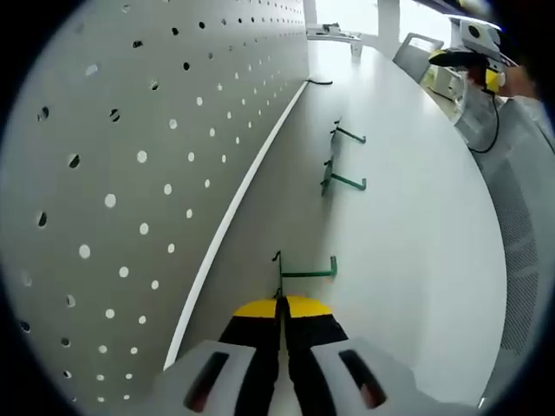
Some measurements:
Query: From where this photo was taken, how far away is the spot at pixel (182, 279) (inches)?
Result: About 4.4in.
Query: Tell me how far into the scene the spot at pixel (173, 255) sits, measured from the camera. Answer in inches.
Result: About 4.0in.
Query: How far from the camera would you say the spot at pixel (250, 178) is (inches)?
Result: About 7.2in.
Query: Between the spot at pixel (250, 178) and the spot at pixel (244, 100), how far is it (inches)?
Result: About 3.1in.
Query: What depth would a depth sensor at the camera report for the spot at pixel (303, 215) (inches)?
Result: About 6.2in.
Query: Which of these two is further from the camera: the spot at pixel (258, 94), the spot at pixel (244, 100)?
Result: The spot at pixel (258, 94).
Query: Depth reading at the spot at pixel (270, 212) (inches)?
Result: About 6.4in.
